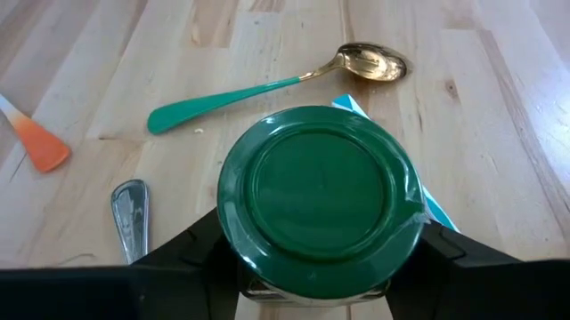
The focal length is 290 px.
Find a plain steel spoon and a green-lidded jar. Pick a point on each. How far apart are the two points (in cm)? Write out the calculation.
Plain steel spoon: at (130, 213), depth: about 16.7 cm
Green-lidded jar: at (320, 196), depth: about 6.2 cm
Offset across the image: about 10.0 cm
Depth offset = 16.7 - 6.2 = 10.5 cm
Total distance = sqrt(offset across the image^2 + depth offset^2) = sqrt(10.0^2 + 10.5^2) = 14.5 cm
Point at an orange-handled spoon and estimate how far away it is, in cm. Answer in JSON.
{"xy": [36, 143], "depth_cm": 19.5}
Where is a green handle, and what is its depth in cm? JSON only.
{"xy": [268, 84], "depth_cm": 20.5}
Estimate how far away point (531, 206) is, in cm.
16.9
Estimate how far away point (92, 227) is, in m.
0.168
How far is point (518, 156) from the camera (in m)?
0.185
